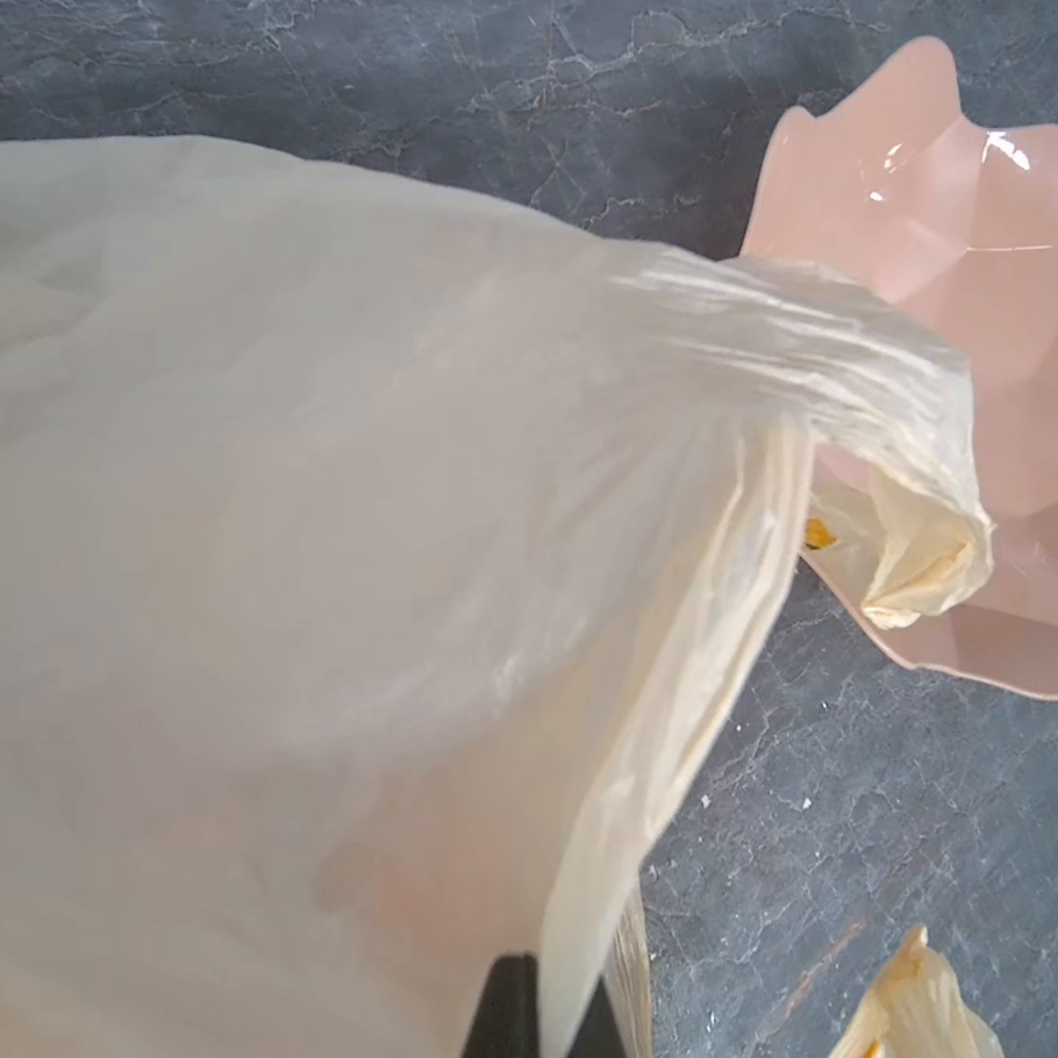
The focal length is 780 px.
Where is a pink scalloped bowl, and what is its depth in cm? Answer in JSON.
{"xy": [937, 207], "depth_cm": 37.1}
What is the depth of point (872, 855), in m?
0.355
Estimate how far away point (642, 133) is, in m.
0.344
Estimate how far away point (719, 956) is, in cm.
31.8
